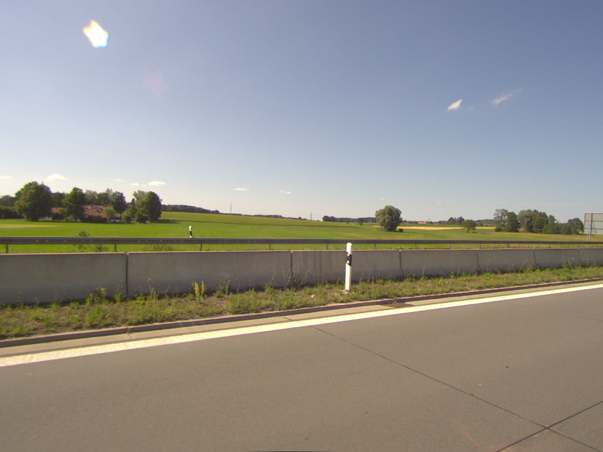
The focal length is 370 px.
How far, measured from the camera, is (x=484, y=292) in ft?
30.0

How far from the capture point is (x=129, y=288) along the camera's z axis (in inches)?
261

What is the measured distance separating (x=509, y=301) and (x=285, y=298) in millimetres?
4812

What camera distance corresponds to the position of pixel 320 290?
25.8 ft

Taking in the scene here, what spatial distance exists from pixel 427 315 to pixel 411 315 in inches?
10.5

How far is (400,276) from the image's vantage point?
10059 millimetres

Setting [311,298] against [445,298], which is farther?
[445,298]

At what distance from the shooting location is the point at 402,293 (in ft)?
28.2

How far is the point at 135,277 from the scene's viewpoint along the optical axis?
678 cm

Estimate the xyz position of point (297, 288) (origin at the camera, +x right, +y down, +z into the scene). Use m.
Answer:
(-0.10, 1.30, 8.04)

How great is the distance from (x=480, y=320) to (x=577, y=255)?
13.3 metres

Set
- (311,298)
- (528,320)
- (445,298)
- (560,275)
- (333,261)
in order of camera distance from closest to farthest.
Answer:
(528,320) < (311,298) < (445,298) < (333,261) < (560,275)

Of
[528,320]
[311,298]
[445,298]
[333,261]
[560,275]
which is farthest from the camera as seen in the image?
[560,275]

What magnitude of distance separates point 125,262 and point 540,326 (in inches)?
281

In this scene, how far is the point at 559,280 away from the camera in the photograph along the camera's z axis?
1228 centimetres

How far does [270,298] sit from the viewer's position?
7.06m

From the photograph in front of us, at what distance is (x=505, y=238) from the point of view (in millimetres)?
33906

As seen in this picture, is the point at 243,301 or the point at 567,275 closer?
the point at 243,301

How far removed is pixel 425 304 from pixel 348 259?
6.11 ft

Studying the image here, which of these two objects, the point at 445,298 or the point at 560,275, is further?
the point at 560,275

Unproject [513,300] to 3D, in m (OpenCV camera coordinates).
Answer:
(4.60, 1.55, 8.16)

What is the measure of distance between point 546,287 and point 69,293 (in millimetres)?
11137

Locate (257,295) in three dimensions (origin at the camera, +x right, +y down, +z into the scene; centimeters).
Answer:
(-85, 130, 714)
